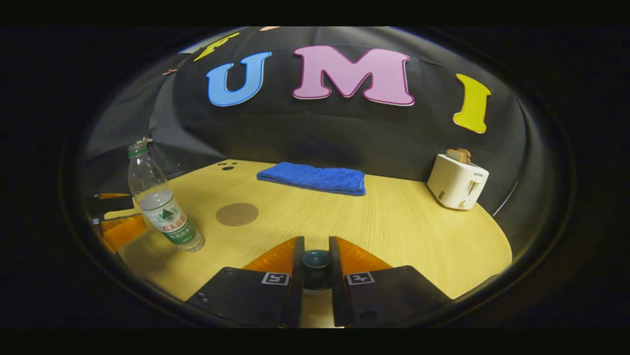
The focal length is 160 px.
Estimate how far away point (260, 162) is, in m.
0.673
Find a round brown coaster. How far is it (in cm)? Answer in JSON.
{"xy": [237, 213], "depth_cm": 30.9}
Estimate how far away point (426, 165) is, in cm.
48.7
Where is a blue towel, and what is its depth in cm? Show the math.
Location: (337, 180)
Opposite edges: (262, 171), (364, 183)
Span in the image = sqrt((364 - 262)^2 + (183 - 171)^2) = 103 px
Real span ≈ 32.7 cm
Distance from the camera = focal length * real span / span in the image = 160 * 32.7 / 103 = 50.8 cm
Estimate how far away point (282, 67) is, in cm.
39.9
